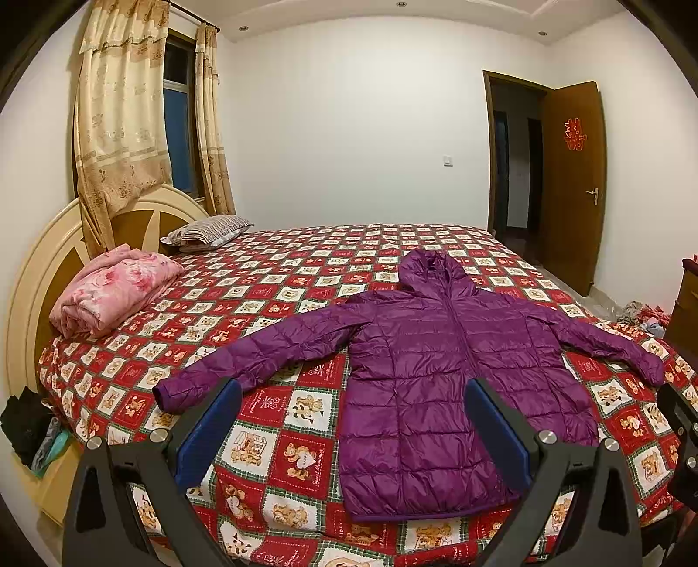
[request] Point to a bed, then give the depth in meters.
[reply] (306,271), 0.973 m
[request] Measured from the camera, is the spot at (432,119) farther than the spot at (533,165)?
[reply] no
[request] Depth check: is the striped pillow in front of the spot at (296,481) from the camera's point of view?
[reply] no
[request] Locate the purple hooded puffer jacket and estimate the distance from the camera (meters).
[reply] (441,375), 0.422 m
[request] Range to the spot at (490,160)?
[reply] 2.074 m
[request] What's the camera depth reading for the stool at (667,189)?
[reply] I can't see the stool here.
